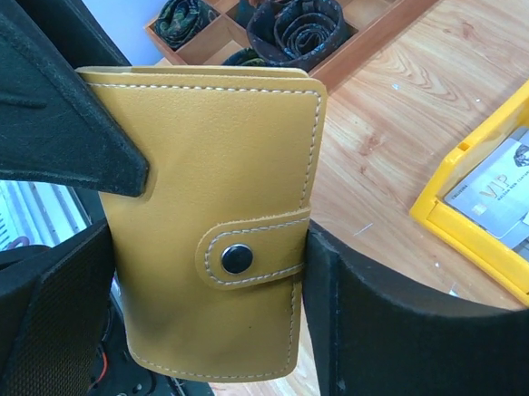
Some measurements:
end effector to the silvery credit card seen at (519, 173) axial - 0.139 metres.
claw tip to the card holder seen at (222, 124) distance - 0.058 metres.
lateral correction for the silvery credit card seen at (519, 173) - 0.263 metres to the right.
